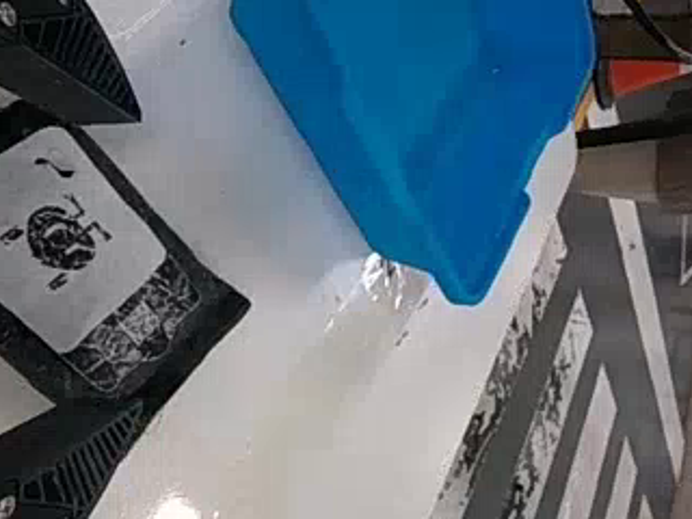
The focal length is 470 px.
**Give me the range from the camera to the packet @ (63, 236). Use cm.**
16.2 cm, roughly.

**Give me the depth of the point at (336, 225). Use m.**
It's about 0.317 m away.

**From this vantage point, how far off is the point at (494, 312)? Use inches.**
Estimated at 19.4 in.

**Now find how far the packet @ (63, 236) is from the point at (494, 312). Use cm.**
~42.1 cm

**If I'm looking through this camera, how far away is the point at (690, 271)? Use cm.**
That's 585.5 cm.

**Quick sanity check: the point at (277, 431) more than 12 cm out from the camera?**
Yes

